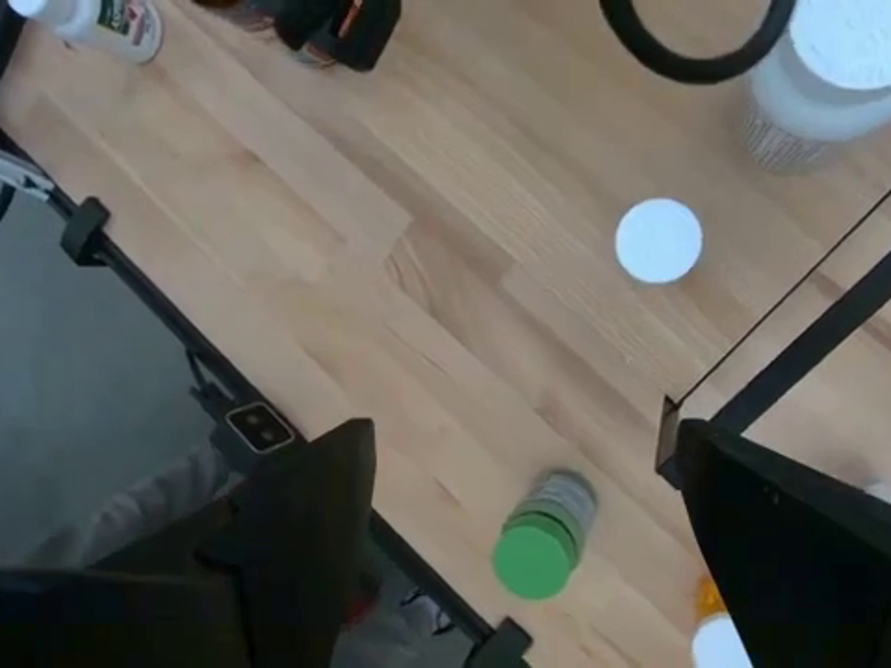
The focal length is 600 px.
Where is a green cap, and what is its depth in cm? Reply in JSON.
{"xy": [537, 557], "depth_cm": 33.5}
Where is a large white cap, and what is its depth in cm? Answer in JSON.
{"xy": [659, 234], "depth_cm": 28.8}
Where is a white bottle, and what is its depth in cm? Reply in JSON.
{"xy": [116, 26], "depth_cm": 45.9}
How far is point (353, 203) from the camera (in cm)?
45.5
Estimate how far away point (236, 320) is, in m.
0.501
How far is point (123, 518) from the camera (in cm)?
102.3
